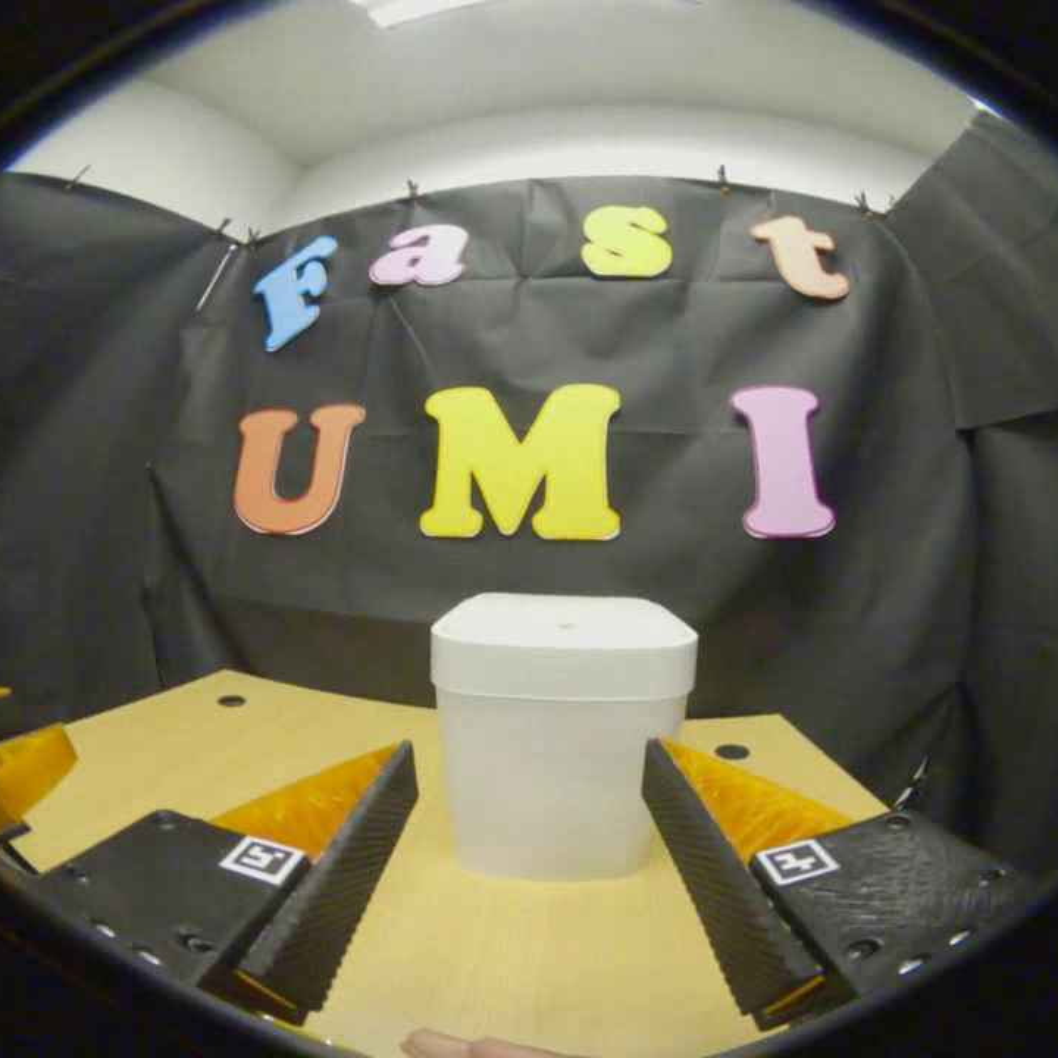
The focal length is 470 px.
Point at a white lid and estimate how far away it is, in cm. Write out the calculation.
Pixel: (581, 648)
Endpoints: (430, 643), (695, 652)
Size in pixels = sqrt((695 - 430)^2 + (652 - 643)^2) = 265 px
Physical size ≈ 18.4 cm
Distance = focal length * physical size / size in pixels = 470 * 18.4 / 265 = 32.6 cm
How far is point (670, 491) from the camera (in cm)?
76.3
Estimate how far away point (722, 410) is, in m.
0.75
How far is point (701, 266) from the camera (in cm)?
77.3
